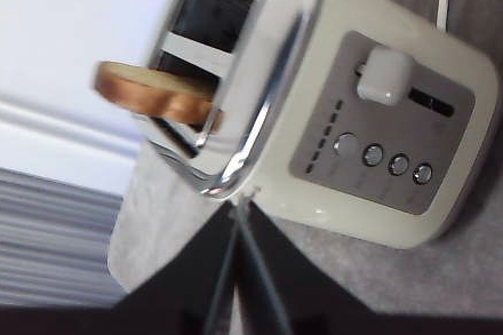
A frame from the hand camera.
[request] How far must I translate sideways so my jaws align with the toaster located at <351, 120>, in inches?
[reply] 2 inches to the right
[request] Please say if the bread located at <141, 89> is on the left or right of the tool.
[reply] Left
[request] Robot, how far forward along the gripper's axis is the toaster located at <351, 120> from your fingertips, in inches?
[reply] 6 inches
